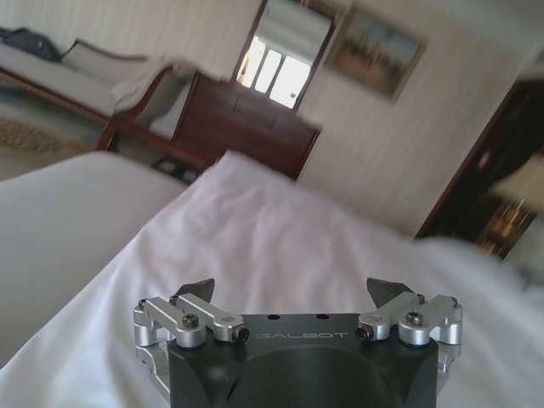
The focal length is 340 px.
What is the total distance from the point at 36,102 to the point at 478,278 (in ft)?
11.055

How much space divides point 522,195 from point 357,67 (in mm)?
1725

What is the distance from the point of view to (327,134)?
126.76 inches

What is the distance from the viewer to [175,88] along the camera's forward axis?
2652 millimetres

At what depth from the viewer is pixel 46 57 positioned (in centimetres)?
269.0

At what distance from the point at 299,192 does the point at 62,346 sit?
105.8 cm

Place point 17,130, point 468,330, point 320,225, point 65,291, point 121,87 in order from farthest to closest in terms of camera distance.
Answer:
point 121,87 → point 17,130 → point 320,225 → point 468,330 → point 65,291

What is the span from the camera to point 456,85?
10.144ft

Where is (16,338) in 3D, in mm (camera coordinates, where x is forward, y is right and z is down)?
(500, -385, 197)

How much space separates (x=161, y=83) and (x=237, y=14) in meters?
1.022

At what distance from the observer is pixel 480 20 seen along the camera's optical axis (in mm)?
2925

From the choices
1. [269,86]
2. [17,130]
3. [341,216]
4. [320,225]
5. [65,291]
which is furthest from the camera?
[269,86]

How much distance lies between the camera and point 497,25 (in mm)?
2939

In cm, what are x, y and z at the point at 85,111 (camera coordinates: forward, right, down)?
(247.4, -139.4, -71.2)

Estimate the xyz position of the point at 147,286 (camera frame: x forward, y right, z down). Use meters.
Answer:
(0.468, -0.176, 0.110)

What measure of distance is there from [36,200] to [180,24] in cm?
260.2

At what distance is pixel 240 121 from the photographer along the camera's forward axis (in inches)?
108.36

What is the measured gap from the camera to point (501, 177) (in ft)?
10.079

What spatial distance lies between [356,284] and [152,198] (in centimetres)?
73.6

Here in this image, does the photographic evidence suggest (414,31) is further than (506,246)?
Yes

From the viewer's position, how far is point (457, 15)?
2911mm

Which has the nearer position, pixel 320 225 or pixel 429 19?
pixel 320 225

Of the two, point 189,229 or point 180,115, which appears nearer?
point 189,229
